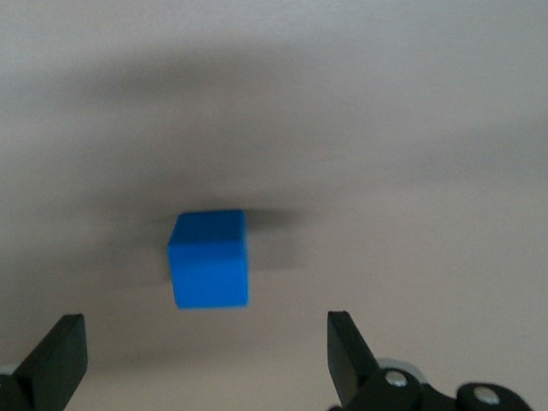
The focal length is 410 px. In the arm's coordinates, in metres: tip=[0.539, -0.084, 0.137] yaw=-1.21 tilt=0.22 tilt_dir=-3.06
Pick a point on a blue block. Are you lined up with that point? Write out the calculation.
Blue block: pixel (206, 246)
Spot straight below the gripper: (229, 187)
Gap right in the picture ≈ -0.012 m
Gap up in the picture ≈ -0.022 m
Picture right, in the arm's axes = (cos(yaw), sin(yaw)) = (cos(-1.21), sin(-1.21)) = (0.353, -0.936)
Picture up, in the arm's axes = (-sin(yaw), cos(yaw)) = (0.936, 0.353)
Move = gap right · picture right + gap up · picture up = -0.012 · (0.353, -0.936) + (-0.022) · (0.936, 0.353) = (-0.025, 0.003) m
Target = tip + move = (0.539, -0.084) + (-0.025, 0.003) = (0.514, -0.081) m
Distance to move = √((-0.025)² + 0.003²) = 0.025 m
Lined up (within 0.02 m)? 0.025 ≥ 0.02, so no
